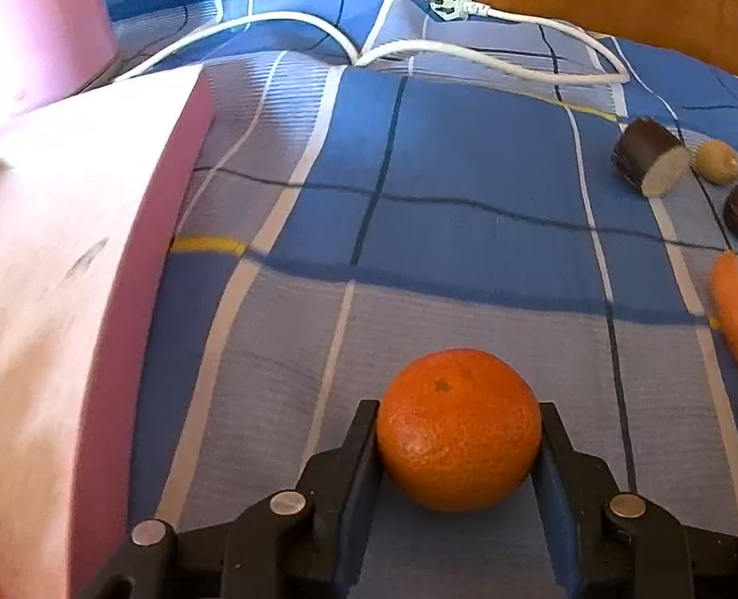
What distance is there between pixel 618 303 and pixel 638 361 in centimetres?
2.6

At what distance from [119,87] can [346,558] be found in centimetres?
25.2

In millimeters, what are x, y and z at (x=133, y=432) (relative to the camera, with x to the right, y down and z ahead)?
(-73, 39, 126)

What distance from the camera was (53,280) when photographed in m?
0.165

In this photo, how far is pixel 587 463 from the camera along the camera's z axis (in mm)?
85

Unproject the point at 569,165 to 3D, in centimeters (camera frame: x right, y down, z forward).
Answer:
(9.6, -6.6, 20.6)

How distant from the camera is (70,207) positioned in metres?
0.194

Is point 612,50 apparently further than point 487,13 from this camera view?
No

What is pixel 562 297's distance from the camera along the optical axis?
158 mm

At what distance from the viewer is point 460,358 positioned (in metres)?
0.104

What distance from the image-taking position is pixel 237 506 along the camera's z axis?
0.113m

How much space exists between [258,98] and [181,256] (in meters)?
0.115

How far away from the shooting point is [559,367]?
140 mm

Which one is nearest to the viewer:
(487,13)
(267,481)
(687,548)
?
(687,548)

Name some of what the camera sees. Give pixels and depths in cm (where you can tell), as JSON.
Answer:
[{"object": "tangerine", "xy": [457, 427], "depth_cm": 9.1}, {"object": "blue plaid bedspread", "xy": [459, 184], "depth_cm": 19.5}, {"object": "pink box", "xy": [23, 278]}]

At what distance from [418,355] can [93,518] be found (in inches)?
4.15

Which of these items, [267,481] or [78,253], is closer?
[267,481]

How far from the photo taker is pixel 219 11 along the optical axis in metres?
0.357
